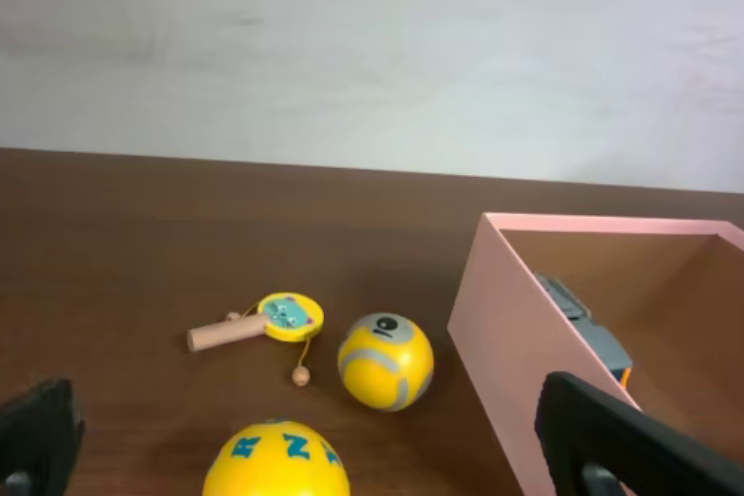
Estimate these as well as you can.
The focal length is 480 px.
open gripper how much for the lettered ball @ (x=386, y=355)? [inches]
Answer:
2.1in
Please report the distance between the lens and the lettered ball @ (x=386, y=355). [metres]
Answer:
0.273m
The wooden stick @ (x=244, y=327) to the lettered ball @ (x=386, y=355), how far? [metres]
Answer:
0.111m
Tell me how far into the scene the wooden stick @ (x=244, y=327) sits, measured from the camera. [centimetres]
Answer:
33.8cm
